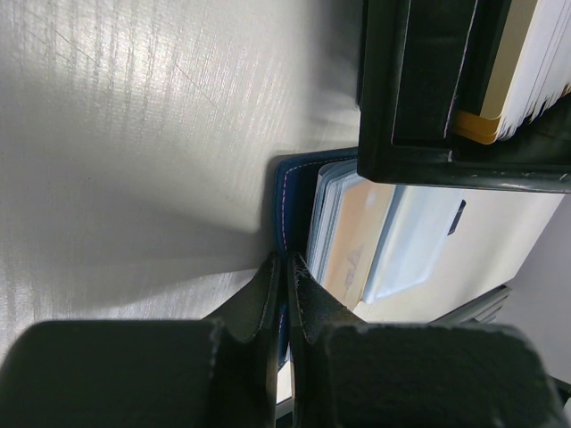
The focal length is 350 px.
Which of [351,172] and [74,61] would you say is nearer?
[74,61]

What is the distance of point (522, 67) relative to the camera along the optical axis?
98mm

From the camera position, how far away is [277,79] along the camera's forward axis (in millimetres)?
109

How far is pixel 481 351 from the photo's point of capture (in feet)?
0.102

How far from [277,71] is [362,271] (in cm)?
11.1

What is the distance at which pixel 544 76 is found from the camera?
0.109m

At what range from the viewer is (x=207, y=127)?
0.101m

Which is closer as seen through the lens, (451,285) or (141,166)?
(141,166)

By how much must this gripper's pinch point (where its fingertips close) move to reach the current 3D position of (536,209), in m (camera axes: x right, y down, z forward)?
(0.359, -0.034, 0.376)

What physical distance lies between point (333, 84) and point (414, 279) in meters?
0.154

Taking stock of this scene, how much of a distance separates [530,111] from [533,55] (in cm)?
2.0

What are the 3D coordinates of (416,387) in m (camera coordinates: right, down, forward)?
(0.010, 0.014, 0.029)

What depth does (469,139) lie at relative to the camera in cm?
11.4

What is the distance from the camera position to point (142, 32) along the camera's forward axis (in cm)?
7.9

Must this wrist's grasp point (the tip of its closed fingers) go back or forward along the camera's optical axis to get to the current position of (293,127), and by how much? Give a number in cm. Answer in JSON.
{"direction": "back", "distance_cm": 2.6}

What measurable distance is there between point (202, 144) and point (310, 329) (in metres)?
0.063

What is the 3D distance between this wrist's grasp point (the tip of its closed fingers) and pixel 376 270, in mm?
60

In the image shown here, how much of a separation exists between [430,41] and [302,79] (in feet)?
0.133

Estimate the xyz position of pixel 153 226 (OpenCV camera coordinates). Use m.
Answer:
(-0.044, 0.001, 0.105)

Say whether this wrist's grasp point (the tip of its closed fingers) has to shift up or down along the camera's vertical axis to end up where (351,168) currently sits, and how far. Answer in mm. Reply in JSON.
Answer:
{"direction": "up", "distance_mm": 38}

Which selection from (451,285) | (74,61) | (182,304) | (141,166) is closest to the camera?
(74,61)

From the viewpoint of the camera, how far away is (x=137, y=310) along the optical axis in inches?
4.60

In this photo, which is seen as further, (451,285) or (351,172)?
(451,285)

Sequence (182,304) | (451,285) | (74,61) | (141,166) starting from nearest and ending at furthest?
(74,61)
(141,166)
(182,304)
(451,285)

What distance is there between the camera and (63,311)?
0.100m

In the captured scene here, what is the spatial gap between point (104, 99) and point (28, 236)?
0.129ft

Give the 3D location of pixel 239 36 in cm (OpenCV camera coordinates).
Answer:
(-1.6, -5.0, 9.4)
